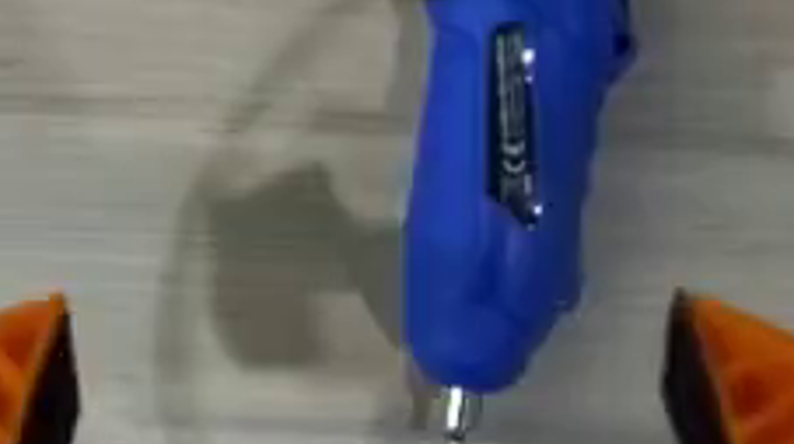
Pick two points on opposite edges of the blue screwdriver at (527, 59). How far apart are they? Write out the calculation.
Physical size ~ 5.0 cm
Edges: (431, 51), (626, 69)
Apparent size = sqrt((626 - 431)**2 + (69 - 51)**2) = 196 px
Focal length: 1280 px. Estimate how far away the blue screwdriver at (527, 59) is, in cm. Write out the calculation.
Depth = focal length * physical size / apparent size = 1280 * 5.0 / 196 = 32.7 cm
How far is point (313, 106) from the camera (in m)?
0.361
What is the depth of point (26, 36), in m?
0.361
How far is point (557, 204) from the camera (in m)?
0.322
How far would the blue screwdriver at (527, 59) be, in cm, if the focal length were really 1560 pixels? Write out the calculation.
Depth = focal length * physical size / apparent size = 1560 * 5.0 / 196 = 39.8 cm
